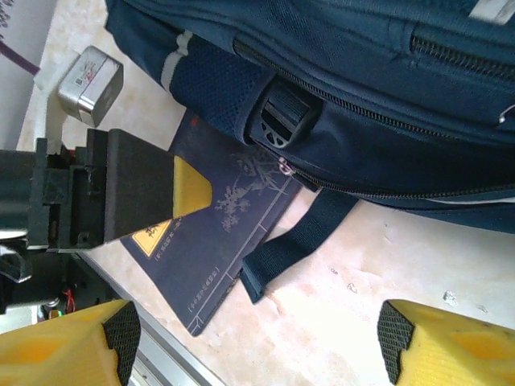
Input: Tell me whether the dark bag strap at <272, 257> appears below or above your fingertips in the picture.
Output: Above.
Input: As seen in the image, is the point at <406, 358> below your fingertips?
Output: Yes.
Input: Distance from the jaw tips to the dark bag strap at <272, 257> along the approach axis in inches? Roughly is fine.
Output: 5 inches.
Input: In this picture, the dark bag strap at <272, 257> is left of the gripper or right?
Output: Right.
